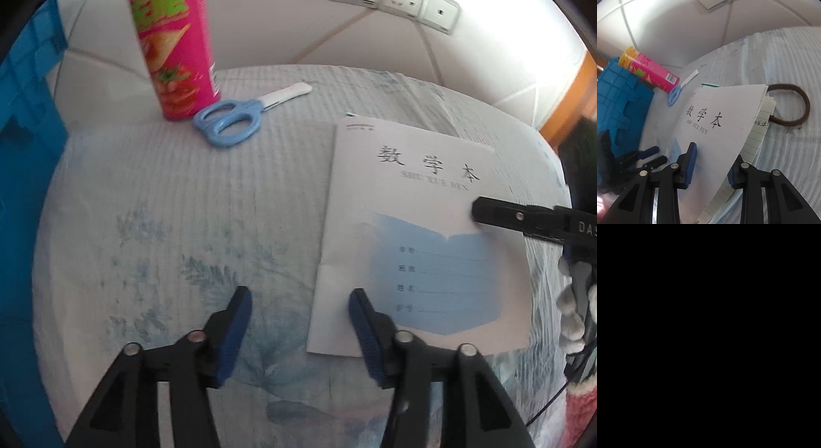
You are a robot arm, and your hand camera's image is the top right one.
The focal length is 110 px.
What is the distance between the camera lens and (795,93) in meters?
0.09

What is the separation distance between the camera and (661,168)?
20.2 centimetres

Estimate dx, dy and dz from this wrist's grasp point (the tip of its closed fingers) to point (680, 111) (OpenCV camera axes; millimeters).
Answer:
(-67, -44, 110)

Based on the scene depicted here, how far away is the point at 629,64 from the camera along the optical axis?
21.9 centimetres

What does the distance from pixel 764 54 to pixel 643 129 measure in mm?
488

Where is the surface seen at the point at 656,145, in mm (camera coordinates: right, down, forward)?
(-148, 91, 261)

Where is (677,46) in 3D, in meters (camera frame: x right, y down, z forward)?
(-0.135, -0.286, 0.384)

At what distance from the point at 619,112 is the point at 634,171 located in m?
0.28

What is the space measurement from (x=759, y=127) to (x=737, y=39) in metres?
0.34

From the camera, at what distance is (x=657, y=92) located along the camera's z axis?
1.517 ft

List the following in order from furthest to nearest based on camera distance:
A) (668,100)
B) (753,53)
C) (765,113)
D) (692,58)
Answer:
(692,58)
(668,100)
(753,53)
(765,113)

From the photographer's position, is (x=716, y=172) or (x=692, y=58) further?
(x=692, y=58)

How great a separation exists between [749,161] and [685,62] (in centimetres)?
50.7

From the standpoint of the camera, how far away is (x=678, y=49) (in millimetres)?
402

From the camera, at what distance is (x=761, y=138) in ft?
0.34

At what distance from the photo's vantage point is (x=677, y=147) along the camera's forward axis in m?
0.17

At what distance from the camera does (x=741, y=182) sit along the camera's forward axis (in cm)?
6.1

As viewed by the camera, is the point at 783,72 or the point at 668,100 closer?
the point at 783,72

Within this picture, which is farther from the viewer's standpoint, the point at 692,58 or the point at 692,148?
the point at 692,58

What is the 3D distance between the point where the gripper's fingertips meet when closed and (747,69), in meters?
0.13

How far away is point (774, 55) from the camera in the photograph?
0.430ft

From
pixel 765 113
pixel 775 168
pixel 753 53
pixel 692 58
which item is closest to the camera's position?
pixel 775 168

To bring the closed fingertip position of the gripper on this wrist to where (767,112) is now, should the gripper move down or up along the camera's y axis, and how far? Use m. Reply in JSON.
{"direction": "up", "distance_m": 0.043}

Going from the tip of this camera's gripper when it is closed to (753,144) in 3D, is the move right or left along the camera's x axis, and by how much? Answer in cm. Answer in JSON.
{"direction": "right", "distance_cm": 4.7}

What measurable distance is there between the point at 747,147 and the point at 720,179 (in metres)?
0.05

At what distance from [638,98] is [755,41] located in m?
0.48

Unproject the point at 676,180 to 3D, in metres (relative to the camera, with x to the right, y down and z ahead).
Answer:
(-0.023, 0.048, 0.061)
